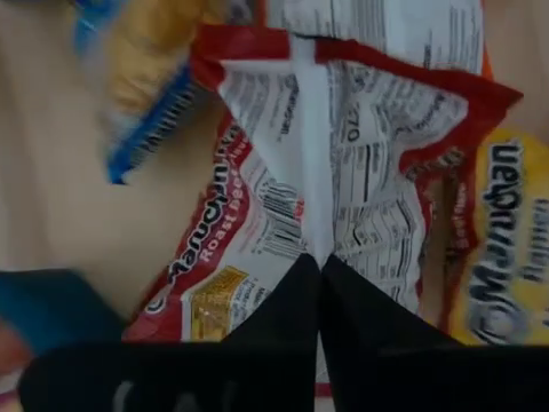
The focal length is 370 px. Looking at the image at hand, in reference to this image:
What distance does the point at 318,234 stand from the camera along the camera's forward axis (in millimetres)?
102

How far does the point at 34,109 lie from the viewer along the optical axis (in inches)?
9.02

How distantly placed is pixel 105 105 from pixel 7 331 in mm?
115

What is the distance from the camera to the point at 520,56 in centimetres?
18.4

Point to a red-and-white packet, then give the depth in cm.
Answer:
(264, 218), 13.0 cm

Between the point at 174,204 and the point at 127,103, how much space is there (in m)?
0.07

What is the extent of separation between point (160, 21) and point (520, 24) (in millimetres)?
176

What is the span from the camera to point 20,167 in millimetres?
231

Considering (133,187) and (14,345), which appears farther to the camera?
(133,187)

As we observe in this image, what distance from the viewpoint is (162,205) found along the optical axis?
0.22 meters

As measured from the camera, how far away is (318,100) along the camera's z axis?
0.348 feet

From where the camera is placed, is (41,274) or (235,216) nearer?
(235,216)

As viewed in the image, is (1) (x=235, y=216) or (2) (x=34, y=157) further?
(2) (x=34, y=157)

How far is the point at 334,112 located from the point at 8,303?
175 millimetres

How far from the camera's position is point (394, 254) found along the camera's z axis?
0.410ft

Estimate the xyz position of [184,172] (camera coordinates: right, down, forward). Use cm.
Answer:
(-5.1, -1.9, 21.4)

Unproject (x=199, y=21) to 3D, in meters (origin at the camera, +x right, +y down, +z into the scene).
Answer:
(-0.029, -0.071, 0.144)

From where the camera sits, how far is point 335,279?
85mm
